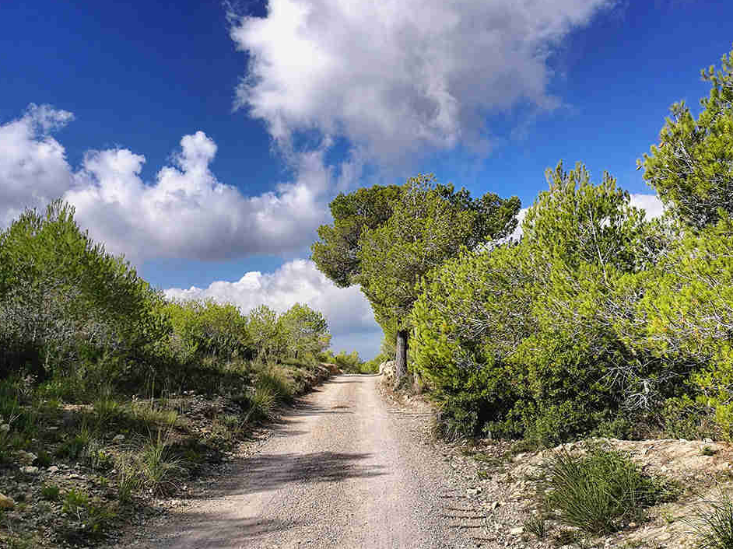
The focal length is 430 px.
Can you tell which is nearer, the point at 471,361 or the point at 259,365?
the point at 471,361

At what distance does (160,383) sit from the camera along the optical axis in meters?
14.0

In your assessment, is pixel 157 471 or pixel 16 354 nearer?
pixel 157 471

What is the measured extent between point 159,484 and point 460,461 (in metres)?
6.66

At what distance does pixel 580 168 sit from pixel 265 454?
414 inches

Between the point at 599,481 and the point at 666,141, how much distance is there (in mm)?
6473

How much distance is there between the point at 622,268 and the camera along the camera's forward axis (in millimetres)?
9644

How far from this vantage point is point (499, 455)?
10.5 m

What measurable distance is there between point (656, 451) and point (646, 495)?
2.04 metres

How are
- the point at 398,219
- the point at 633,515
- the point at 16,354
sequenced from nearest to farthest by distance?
the point at 633,515 → the point at 16,354 → the point at 398,219

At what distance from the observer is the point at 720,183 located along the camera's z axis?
7.56m

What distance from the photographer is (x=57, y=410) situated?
9113 millimetres

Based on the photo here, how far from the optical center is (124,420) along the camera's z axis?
9586 millimetres

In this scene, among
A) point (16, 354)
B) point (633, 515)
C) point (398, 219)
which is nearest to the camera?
point (633, 515)

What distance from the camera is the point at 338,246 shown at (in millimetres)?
25839

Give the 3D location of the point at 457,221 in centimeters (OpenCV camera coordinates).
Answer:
(413, -242, 1941)

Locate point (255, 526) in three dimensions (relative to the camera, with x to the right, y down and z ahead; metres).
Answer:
(-1.67, 3.77, 6.38)

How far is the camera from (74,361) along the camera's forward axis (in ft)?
41.5

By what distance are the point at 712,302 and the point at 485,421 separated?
708 centimetres

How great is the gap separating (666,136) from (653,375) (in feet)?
16.5

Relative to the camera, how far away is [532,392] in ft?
35.0

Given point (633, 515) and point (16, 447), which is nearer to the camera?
point (633, 515)

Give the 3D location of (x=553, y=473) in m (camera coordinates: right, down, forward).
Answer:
(3.31, 3.52, 7.67)
